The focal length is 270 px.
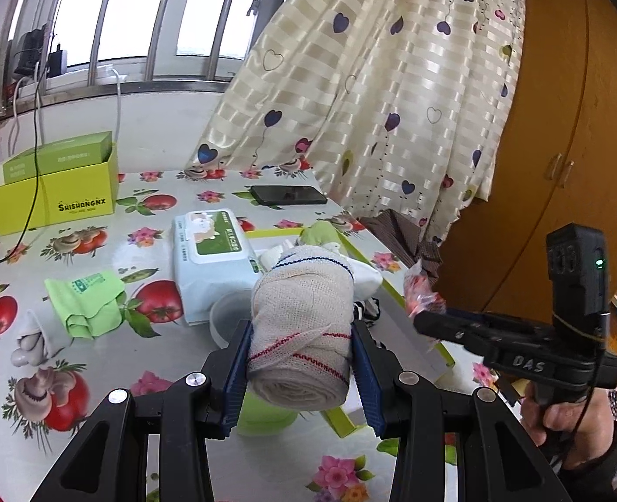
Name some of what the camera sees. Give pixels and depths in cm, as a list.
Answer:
- bandage roll (301, 337): 9.4 cm

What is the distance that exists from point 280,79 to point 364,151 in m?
0.293

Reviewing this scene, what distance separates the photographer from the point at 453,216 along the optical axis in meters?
0.906

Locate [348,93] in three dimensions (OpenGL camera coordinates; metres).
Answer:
(0.100, 0.380, -0.566)

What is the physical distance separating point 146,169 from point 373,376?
25.39 inches

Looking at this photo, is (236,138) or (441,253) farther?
(441,253)

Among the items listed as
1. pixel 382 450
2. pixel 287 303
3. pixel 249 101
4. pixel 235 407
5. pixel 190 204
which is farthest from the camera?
pixel 249 101

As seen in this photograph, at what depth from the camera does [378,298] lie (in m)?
0.360

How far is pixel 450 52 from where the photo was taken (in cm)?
54.2

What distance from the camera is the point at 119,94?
0.394 meters

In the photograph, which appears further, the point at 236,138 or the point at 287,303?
the point at 236,138

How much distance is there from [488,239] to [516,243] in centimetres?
11.9

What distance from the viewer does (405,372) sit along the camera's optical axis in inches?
3.10

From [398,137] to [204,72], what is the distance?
23.42 inches

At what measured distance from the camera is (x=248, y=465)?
0.160 meters

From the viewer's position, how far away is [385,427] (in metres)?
0.063

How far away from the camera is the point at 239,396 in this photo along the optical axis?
0.081 meters

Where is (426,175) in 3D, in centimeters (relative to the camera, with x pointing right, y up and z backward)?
(39.5, 25.2, -81.5)
